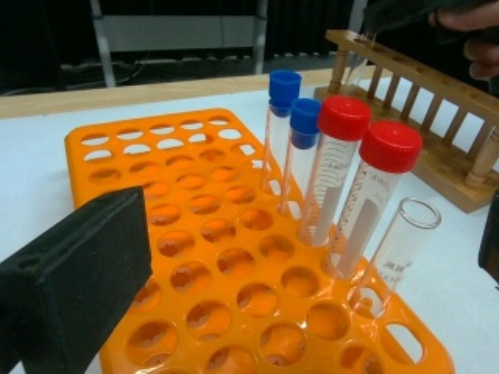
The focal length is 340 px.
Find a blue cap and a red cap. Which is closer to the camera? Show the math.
Blue cap: at (283, 78), depth ≈ 16.7 cm
Red cap: at (390, 147), depth ≈ 11.6 cm
Comparison: 11.6 < 16.7
Closer: red cap
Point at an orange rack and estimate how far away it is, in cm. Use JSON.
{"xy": [242, 310], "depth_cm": 14.8}
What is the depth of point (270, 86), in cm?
16.8
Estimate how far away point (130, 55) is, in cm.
194.2
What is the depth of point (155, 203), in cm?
18.8
